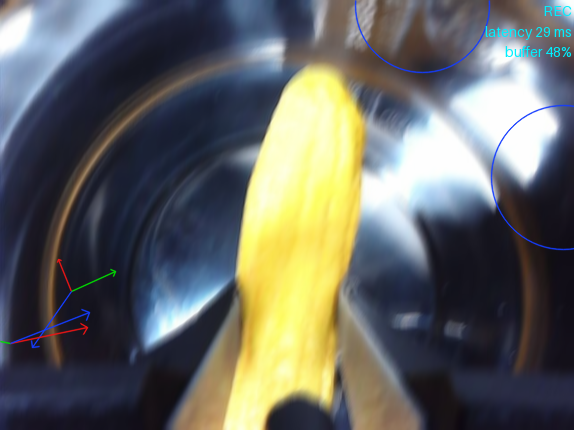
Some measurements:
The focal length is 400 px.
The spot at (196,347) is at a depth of 3.5 inches.
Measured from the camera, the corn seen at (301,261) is 4.7 inches away.
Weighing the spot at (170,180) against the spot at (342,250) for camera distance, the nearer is the spot at (342,250).
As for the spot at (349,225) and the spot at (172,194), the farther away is the spot at (172,194).
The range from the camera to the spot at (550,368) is 5.3 inches.
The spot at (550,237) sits 5.3 inches from the camera.
